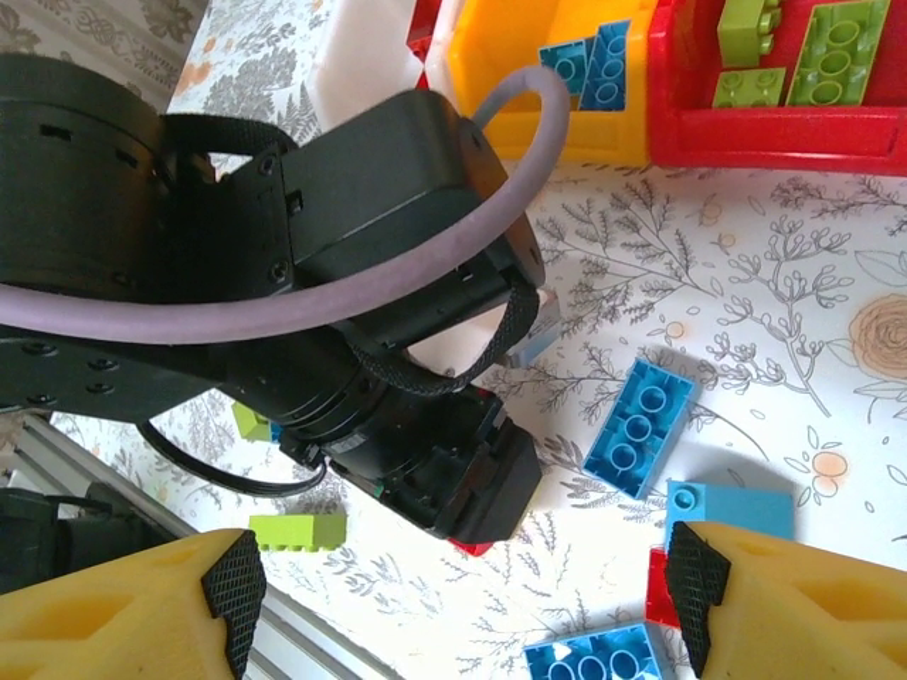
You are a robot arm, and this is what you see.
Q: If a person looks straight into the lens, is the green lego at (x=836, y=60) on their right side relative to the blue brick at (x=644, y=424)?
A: No
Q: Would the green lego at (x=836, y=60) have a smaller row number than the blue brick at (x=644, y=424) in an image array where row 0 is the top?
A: Yes
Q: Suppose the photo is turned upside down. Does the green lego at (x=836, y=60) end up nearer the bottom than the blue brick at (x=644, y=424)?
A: Yes
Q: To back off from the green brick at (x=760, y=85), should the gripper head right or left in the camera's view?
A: Left
